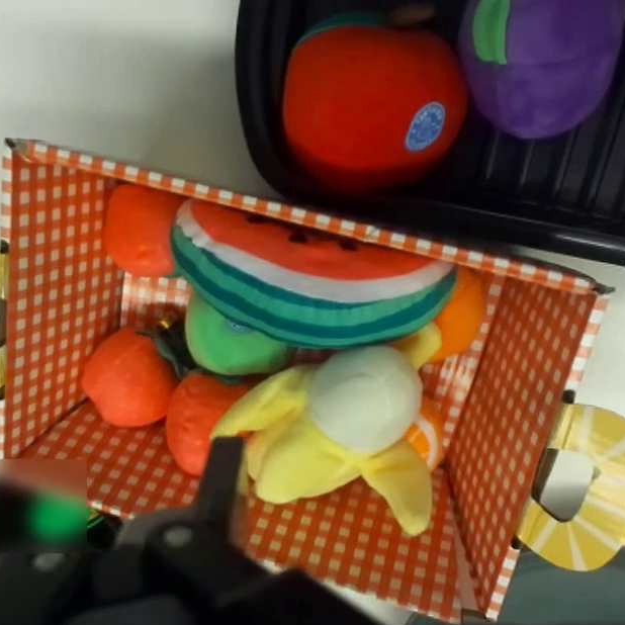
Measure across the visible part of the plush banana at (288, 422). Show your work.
Physical size ≈ 9.4 cm
Edges: (220, 419), (409, 429)
Apparent size = √((409 − 220)² + (429 − 419)²) = 189 px
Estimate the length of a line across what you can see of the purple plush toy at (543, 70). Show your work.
Physical size ≈ 6.2 cm
Edges: (463, 70), (614, 70)
Apparent size = 614 − 463 = 151 px
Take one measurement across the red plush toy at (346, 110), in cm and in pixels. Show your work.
Physical size ≈ 8.3 cm
Edges: (282, 110), (467, 110)
Apparent size = 467 − 282 = 185 px
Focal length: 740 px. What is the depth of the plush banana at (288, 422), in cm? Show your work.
Depth = focal length × physical size ÷ apparent size = 740 × 9.4 ÷ 189 = 36.8 cm
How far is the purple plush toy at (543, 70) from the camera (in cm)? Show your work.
Depth = focal length × physical size ÷ apparent size = 740 × 6.2 ÷ 151 = 30.4 cm
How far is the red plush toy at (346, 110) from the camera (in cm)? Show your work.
Depth = focal length × physical size ÷ apparent size = 740 × 8.3 ÷ 185 = 33.2 cm
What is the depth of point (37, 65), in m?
0.409
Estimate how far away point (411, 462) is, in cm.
36.6
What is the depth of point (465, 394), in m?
0.427
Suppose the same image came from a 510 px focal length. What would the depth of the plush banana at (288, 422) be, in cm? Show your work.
Depth = focal length × physical size ÷ apparent size = 510 × 9.4 ÷ 189 = 25.4 cm
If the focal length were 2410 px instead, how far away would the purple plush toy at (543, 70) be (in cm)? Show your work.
Depth = focal length × physical size ÷ apparent size = 2410 × 6.2 ÷ 151 = 99.0 cm
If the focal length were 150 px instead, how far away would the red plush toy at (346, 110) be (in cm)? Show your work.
Depth = focal length × physical size ÷ apparent size = 150 × 8.3 ÷ 185 = 6.7 cm
